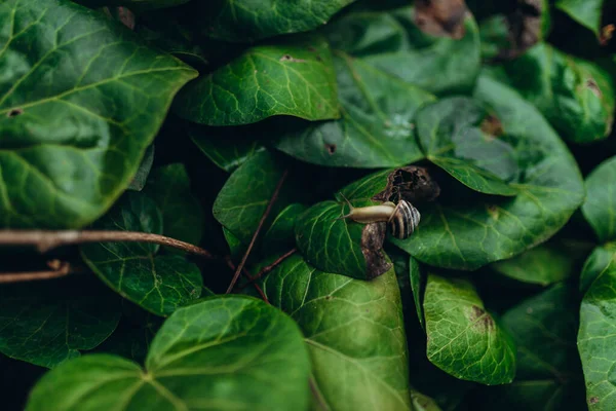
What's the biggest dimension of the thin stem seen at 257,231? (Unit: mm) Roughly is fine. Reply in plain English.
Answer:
Physically, the thin stem seen at 257,231 is about 60 mm in length.
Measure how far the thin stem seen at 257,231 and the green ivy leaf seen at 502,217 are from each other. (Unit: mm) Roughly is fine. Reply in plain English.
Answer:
The distance separating the thin stem seen at 257,231 and the green ivy leaf seen at 502,217 is roughly 106 mm.
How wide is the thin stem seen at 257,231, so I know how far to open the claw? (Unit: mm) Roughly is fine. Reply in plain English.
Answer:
Width-wise, the thin stem seen at 257,231 comes in at 2 mm.
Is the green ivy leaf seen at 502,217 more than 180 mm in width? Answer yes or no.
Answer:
No.
